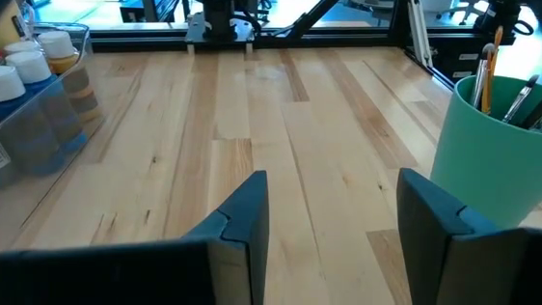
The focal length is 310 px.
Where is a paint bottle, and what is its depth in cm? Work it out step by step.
Location: (39, 79)
Opposite edges: (21, 52), (80, 147)
Size in the image = sqrt((80 - 21)^2 + (147 - 52)^2) = 112 px
Actual size: about 10.4 cm
Distance from the camera = focal length * actual size / size in the image = 310 * 10.4 / 112 = 28.8 cm
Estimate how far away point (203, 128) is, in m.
0.376
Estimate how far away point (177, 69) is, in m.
0.516
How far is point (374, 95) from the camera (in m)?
0.469
